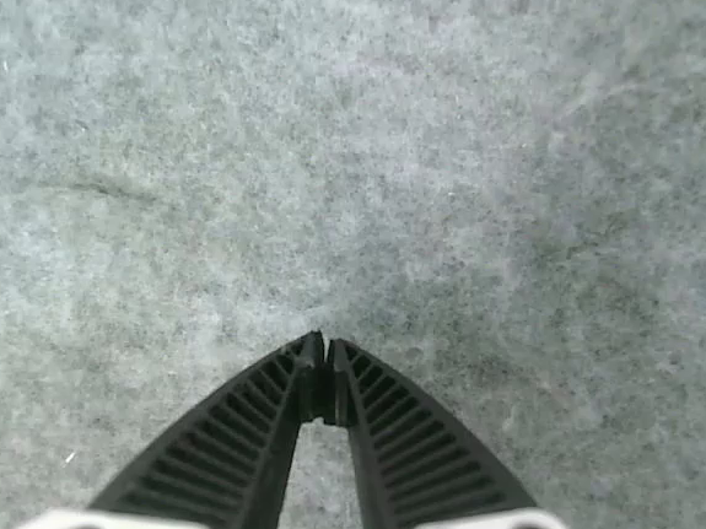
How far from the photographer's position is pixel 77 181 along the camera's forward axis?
0.500 ft

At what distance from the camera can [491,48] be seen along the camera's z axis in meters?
0.143

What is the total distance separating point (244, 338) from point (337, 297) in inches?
1.03

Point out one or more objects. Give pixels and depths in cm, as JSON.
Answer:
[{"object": "grey bench", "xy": [478, 151], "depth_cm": 14.2}]

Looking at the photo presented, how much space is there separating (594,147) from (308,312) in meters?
0.083

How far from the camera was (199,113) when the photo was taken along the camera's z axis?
15.0 centimetres

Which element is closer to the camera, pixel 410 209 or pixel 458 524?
pixel 458 524

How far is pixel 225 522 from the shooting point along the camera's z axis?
81 millimetres

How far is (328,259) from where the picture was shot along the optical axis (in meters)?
0.144

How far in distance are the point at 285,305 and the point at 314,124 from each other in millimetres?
48

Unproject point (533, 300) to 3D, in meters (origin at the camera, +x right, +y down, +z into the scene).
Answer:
(0.043, 0.008, 0.134)

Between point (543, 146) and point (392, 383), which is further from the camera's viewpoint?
point (543, 146)

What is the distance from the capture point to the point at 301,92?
14.7cm

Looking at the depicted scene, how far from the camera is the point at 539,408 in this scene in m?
0.131

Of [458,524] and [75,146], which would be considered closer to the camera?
[458,524]

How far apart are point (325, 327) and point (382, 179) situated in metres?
0.041

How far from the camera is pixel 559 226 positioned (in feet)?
0.456

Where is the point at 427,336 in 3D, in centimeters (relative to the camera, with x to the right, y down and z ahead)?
(1.8, 1.7, 13.5)
